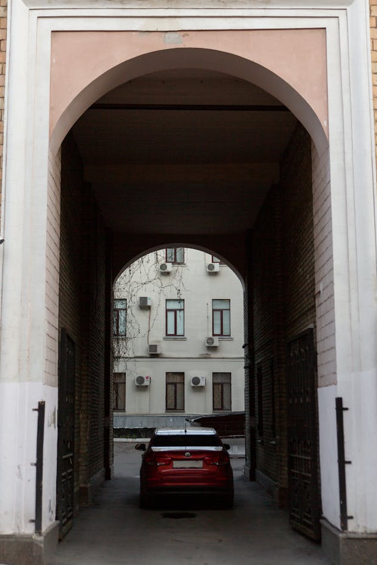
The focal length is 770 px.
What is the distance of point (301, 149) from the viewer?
12.0 m

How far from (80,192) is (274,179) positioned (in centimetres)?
367

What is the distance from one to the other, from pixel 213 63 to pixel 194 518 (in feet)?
22.5

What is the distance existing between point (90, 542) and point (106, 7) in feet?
21.4

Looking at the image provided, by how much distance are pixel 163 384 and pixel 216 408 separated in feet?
9.16

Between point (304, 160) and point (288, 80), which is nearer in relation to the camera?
point (288, 80)

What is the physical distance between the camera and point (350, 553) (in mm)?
7825

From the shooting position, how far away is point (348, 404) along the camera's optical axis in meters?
8.15

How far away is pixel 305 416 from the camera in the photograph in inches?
400

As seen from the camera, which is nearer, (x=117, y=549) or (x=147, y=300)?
(x=117, y=549)

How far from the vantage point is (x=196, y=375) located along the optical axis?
37.2 m

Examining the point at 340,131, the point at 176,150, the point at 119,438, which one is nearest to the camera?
the point at 340,131

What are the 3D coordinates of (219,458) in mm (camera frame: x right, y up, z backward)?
(522, -2978, -13026)

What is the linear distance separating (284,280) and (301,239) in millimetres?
2285

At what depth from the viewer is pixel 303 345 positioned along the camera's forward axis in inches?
417

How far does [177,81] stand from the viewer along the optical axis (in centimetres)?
1119

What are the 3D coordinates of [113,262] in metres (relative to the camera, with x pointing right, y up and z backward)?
(-1.94, 0.52, -19.82)

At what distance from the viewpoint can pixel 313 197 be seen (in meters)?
10.1

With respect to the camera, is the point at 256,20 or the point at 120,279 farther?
the point at 120,279

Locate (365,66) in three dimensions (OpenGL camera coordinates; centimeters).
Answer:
(203, 247, -879)

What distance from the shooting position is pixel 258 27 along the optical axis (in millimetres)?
8997

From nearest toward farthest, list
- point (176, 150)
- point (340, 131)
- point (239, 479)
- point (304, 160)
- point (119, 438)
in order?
1. point (340, 131)
2. point (304, 160)
3. point (176, 150)
4. point (239, 479)
5. point (119, 438)

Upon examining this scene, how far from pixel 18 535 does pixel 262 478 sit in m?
9.18
